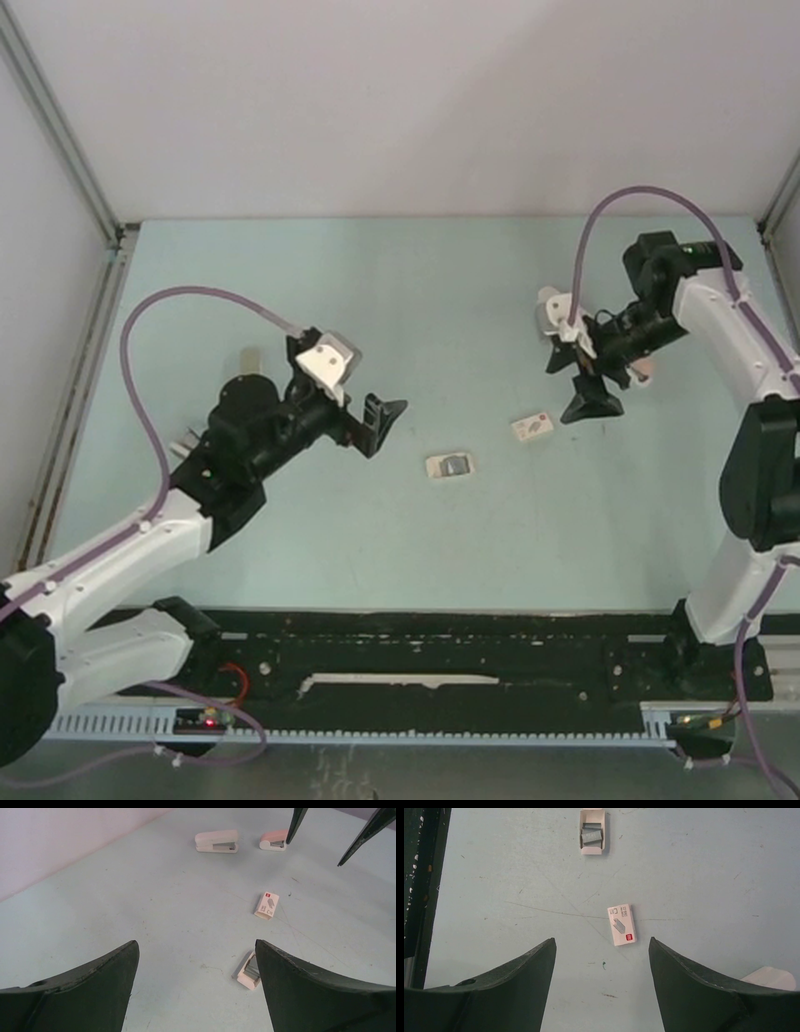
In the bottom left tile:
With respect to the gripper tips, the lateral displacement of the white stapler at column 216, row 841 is 0.044 metres to the right.
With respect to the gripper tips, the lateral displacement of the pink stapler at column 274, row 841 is 0.184 metres to the right.
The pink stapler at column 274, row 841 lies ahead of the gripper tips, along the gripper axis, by 0.369 metres.
